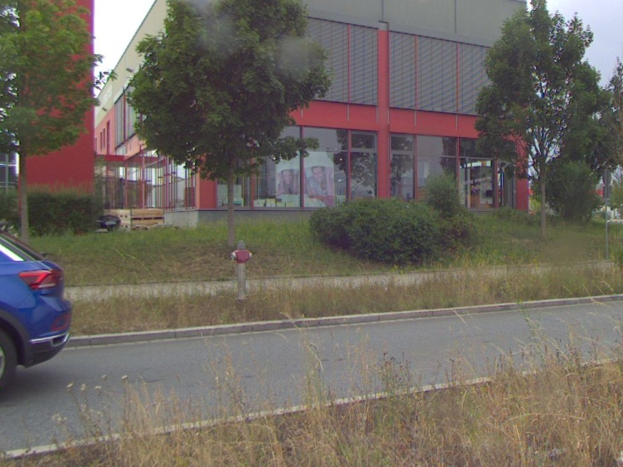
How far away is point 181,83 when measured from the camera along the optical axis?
15110 millimetres

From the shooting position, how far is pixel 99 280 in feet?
18.4

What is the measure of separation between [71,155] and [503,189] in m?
26.3

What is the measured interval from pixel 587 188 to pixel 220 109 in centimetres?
2093

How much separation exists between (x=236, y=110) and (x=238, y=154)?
1.85m

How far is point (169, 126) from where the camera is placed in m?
16.5

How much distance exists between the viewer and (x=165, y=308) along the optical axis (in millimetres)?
10365

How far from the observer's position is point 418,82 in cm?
2851

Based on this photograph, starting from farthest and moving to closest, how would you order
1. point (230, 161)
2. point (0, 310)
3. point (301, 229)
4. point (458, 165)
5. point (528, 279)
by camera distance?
1. point (458, 165)
2. point (301, 229)
3. point (230, 161)
4. point (528, 279)
5. point (0, 310)

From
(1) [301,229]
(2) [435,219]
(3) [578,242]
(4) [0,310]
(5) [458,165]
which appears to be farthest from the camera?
(5) [458,165]

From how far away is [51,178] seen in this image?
73.1ft

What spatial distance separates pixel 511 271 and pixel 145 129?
971cm

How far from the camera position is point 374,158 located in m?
27.6

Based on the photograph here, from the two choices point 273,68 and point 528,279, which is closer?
point 528,279

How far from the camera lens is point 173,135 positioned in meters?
16.5

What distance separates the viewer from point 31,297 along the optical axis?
539cm

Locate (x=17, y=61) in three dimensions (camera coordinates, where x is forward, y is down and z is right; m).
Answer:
(14.29, -3.74, -6.59)

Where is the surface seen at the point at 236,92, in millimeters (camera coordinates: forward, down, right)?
(17060, -3735, -2053)

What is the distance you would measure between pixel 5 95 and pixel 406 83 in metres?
18.0

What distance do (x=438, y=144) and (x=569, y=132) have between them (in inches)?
585

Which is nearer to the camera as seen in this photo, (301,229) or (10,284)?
(10,284)

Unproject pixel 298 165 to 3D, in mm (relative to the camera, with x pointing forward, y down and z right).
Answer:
(25970, -2768, -523)

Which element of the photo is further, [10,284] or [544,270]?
[544,270]
